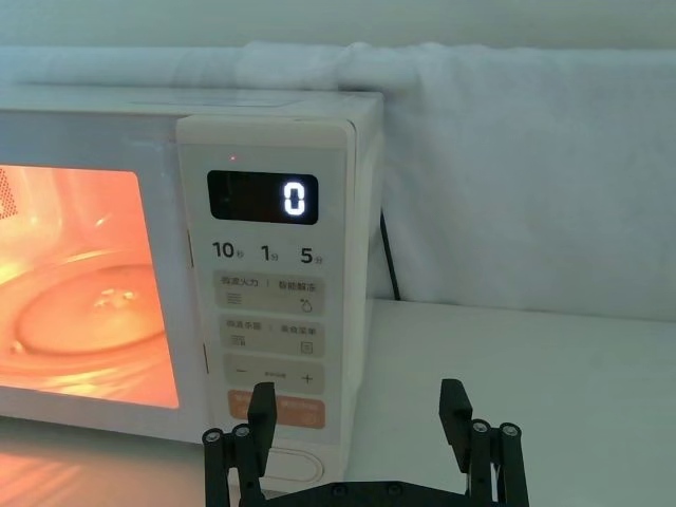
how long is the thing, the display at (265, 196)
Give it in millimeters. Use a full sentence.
Tip to tip, the display at (265, 196) measures about 52 mm.
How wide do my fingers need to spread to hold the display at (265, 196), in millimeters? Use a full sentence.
Width-wise, the display at (265, 196) comes in at 23 mm.
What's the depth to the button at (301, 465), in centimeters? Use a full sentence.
The distance from the camera to the button at (301, 465) is 26.0 cm.
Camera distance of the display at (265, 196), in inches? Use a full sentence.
In camera coordinates, the display at (265, 196) has a depth of 7.5 in.
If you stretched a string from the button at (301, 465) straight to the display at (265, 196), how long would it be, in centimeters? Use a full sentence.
The actual distance between the button at (301, 465) and the display at (265, 196) is close to 17.3 cm.
